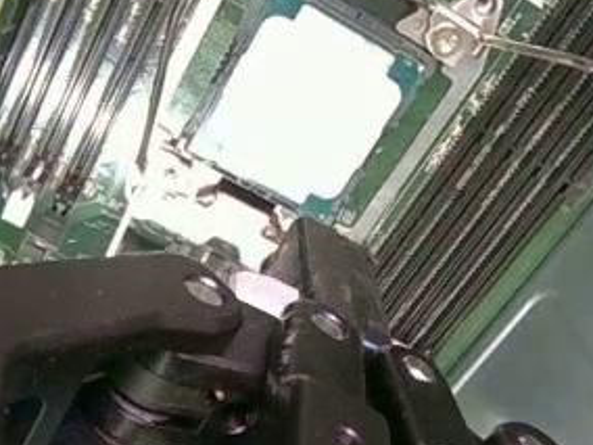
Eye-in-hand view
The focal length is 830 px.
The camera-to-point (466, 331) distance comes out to 0.27 m.
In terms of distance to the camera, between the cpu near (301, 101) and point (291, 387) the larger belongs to the cpu near (301, 101).
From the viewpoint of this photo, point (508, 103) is 0.24 m away.
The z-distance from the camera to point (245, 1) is 0.23 m.
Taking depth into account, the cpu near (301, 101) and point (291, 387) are 0.14 m apart.
